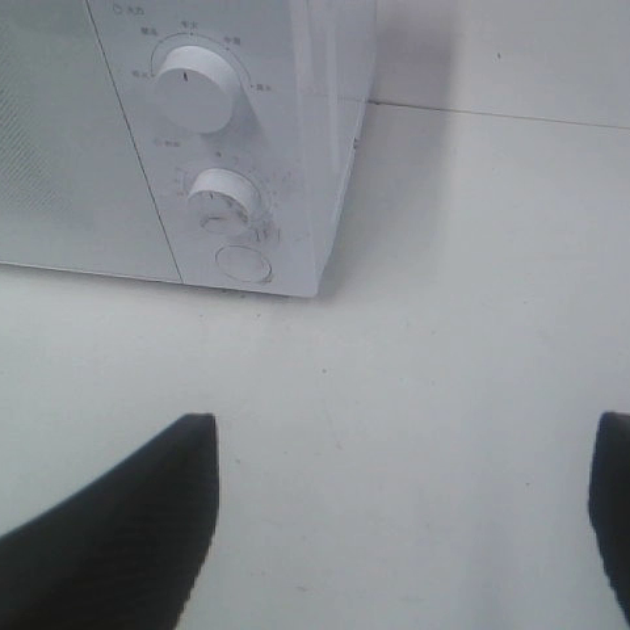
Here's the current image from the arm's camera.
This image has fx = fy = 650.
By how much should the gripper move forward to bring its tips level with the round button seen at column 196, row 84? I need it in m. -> The round button seen at column 196, row 84 is 0.216 m ahead.
